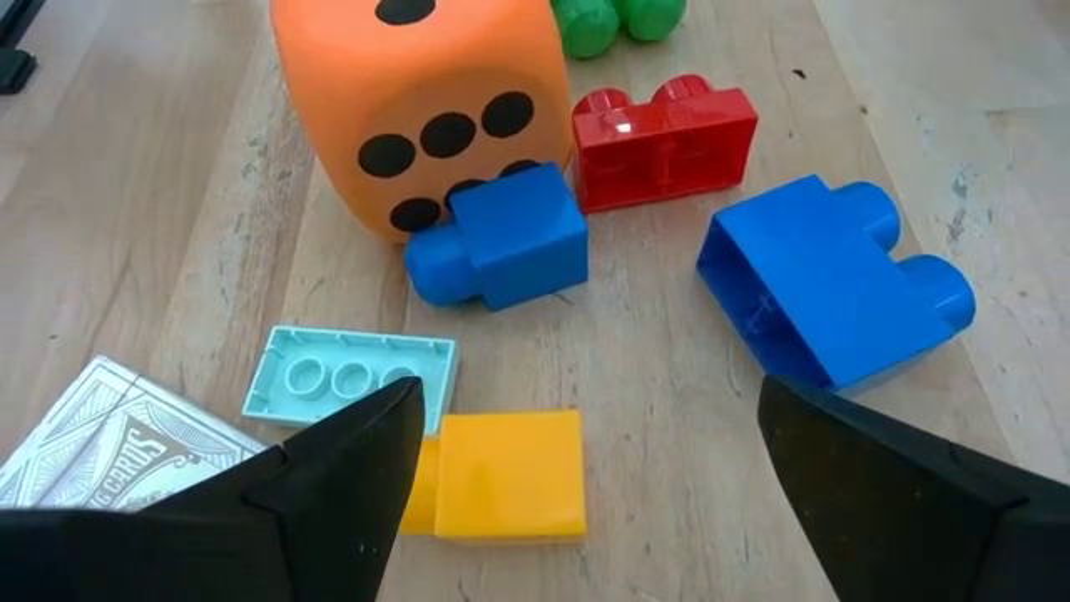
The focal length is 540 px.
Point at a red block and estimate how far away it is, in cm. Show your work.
Location: (662, 147)
Endpoints: (579, 153), (755, 124)
Size in pixels = sqrt((755 - 579)^2 + (153 - 124)^2) = 178 px
Actual size ≈ 6.3 cm
Distance = focal length * actual size / size in pixels = 540 * 6.3 / 178 = 19.1 cm
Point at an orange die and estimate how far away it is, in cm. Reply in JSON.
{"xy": [428, 77], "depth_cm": 14.4}
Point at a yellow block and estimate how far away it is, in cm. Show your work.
Location: (499, 470)
Endpoints: (489, 415), (494, 539)
Size in pixels = sqrt((494 - 489)^2 + (539 - 415)^2) = 124 px
Actual size ≈ 3.1 cm
Distance = focal length * actual size / size in pixels = 540 * 3.1 / 124 = 13.5 cm
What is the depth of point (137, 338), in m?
0.201
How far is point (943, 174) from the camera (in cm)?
20.6
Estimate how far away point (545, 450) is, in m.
0.140
